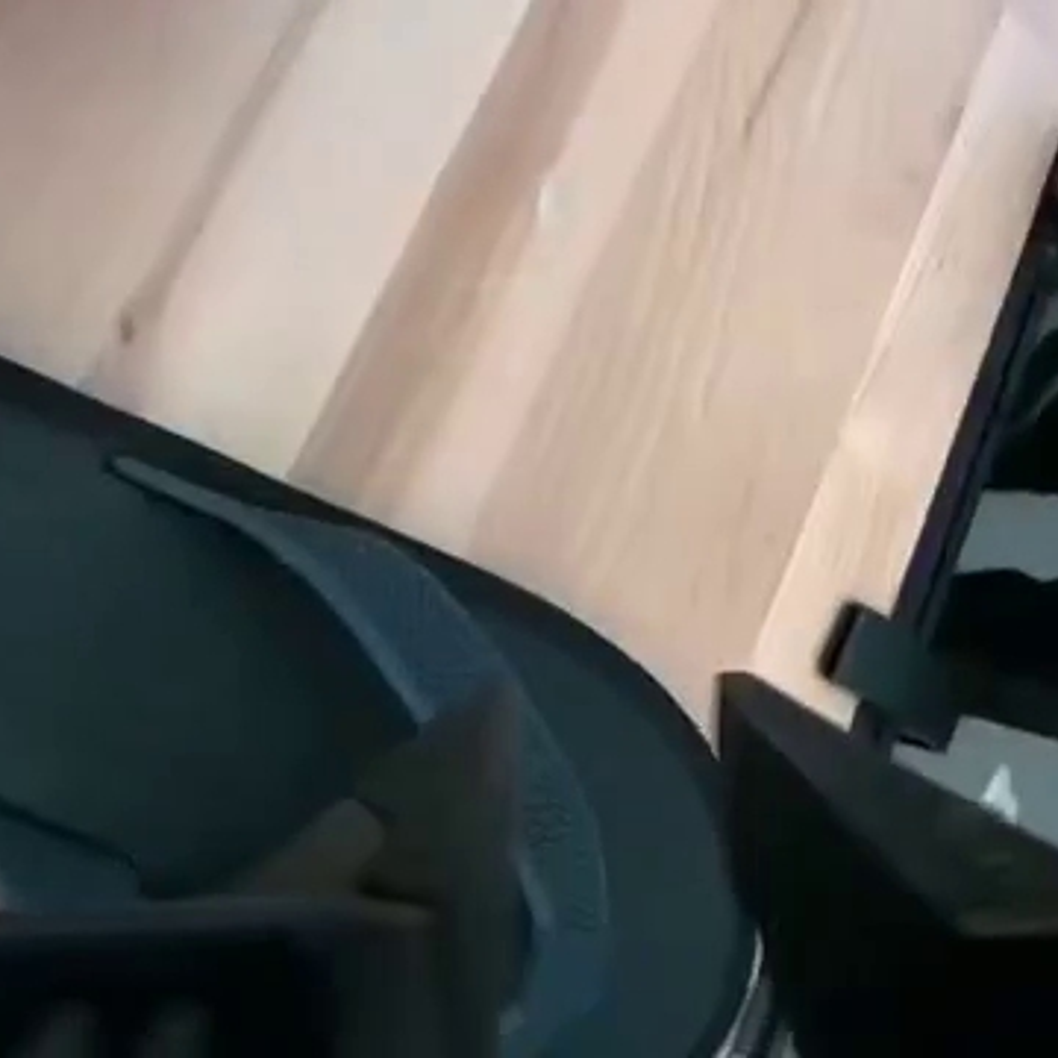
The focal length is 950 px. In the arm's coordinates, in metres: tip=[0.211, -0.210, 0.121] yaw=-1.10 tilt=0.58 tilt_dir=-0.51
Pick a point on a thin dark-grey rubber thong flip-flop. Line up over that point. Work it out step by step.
Thin dark-grey rubber thong flip-flop: at (24, 633)
Where the gripper would land: (322, 604)
Offset right in the picture ≈ -0.061 m
Offset up in the picture ≈ -0.003 m
Picture right, in the arm's axes = (cos(yaw), sin(yaw)) = (cos(-1.10), sin(-1.10)) = (0.454, -0.891)
Picture up, in the arm's axes = (-sin(yaw), cos(yaw)) = (0.891, 0.454)
Move = offset right * picture right + offset up * picture up = -0.061 * (0.454, -0.891) + (-0.003) * (0.891, 0.454) = (-0.030, 0.053) m
Target = tip + move = (0.211, -0.210) + (-0.030, 0.053) = (0.181, -0.157) m
Length of the move = sqrt((-0.030)^2 + 0.053^2) = 0.061 m
Already lined up (within 0.02 m)? 0.061 >= 0.02, so no
